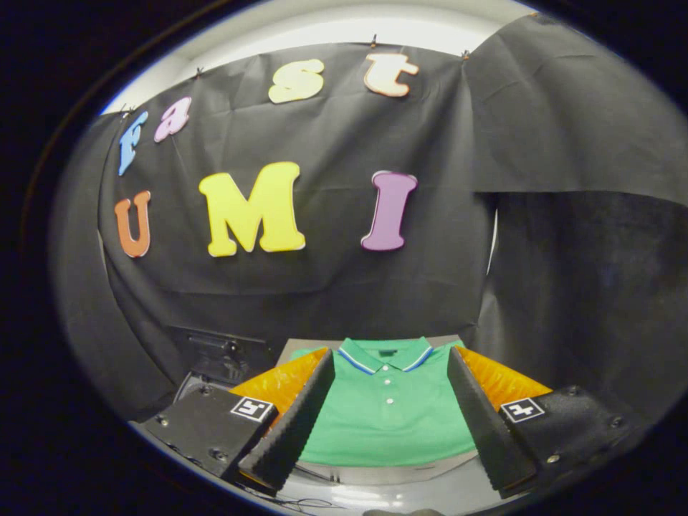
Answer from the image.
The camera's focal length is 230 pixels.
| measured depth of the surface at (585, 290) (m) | 0.286 |
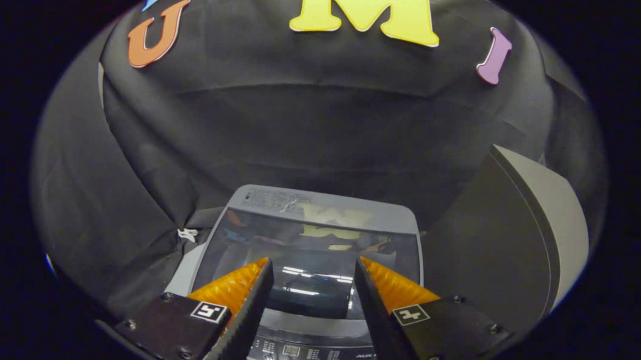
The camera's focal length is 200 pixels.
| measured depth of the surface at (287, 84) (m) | 0.306 |
